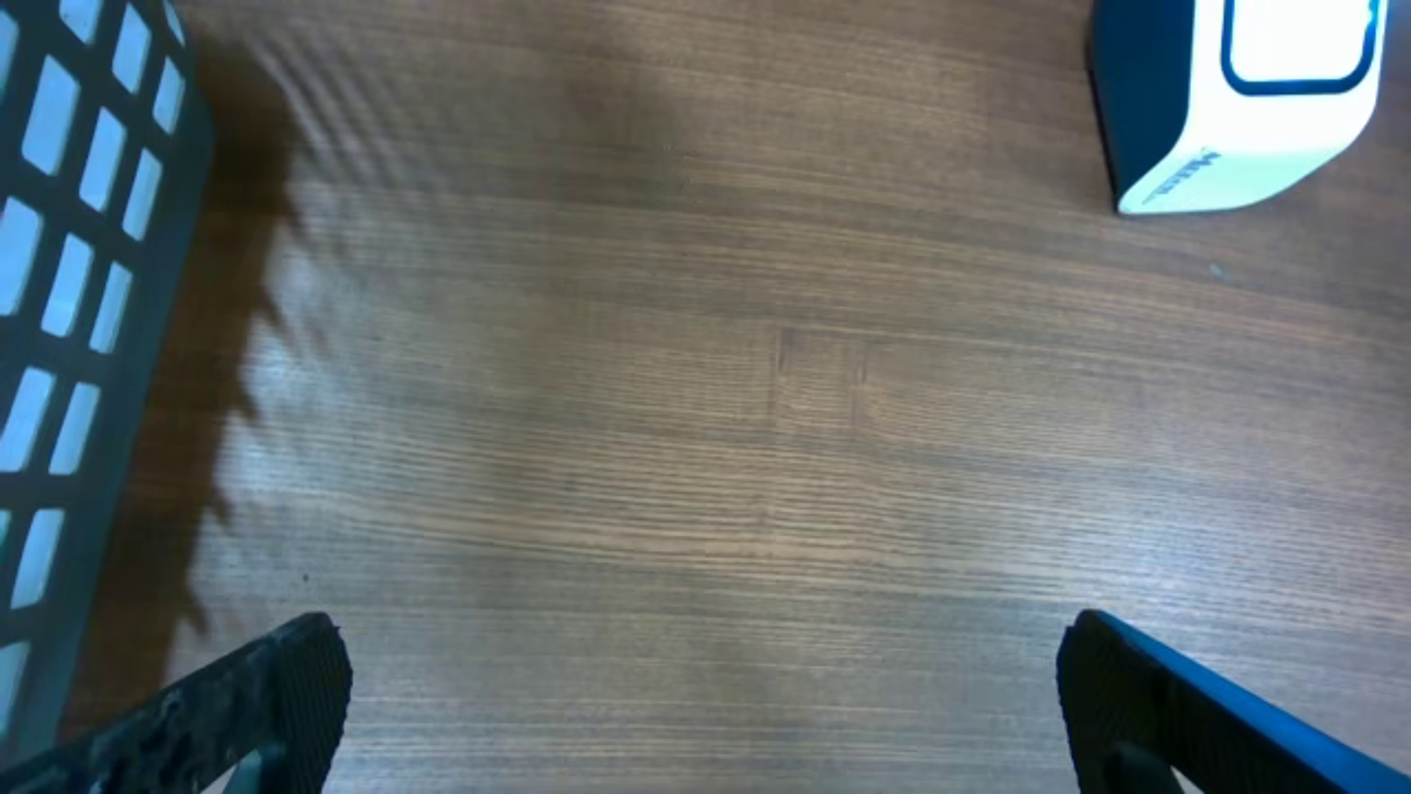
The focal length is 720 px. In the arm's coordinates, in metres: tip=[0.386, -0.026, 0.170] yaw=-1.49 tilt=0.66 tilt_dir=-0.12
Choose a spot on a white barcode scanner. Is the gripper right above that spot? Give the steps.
White barcode scanner: at (1231, 78)
Spot straight below the gripper: (632, 574)
Offset right in the image ≈ 0.222 m
Offset up in the image ≈ 0.191 m
Image right, in the arm's axes = (cos(yaw), sin(yaw)) = (cos(-1.49), sin(-1.49)) = (0.081, -0.997)
Image up, in the arm's axes = (-sin(yaw), cos(yaw)) = (0.997, 0.081)
Move = offset right × image right + offset up × image up = 0.222 × (0.081, -0.997) + 0.191 × (0.997, 0.081) = (0.208, -0.206) m
New position = tip + move = (0.386, -0.026) + (0.208, -0.206) = (0.594, -0.232) m
Length of the move = √(0.208² + (-0.206)²) = 0.293 m
Lined up (within 0.02 m)? 0.293 ≥ 0.02, so no
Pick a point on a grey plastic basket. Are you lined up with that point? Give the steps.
Grey plastic basket: at (104, 120)
Spot straight below the gripper: (632, 574)
Offset right in the image ≈ -0.153 m
Offset up in the image ≈ 0.124 m
Image right, in the arm's axes = (cos(yaw), sin(yaw)) = (cos(-1.49), sin(-1.49)) = (0.081, -0.997)
Image up, in the arm's axes = (-sin(yaw), cos(yaw)) = (0.997, 0.081)
Move = offset right × image right + offset up × image up = -0.153 × (0.081, -0.997) + 0.124 × (0.997, 0.081) = (0.111, 0.163) m
New position = tip + move = (0.386, -0.026) + (0.111, 0.163) = (0.497, 0.137) m
Length of the move = √(0.111² + 0.163²) = 0.197 m
Lined up (within 0.02 m)? 0.197 ≥ 0.02, so no
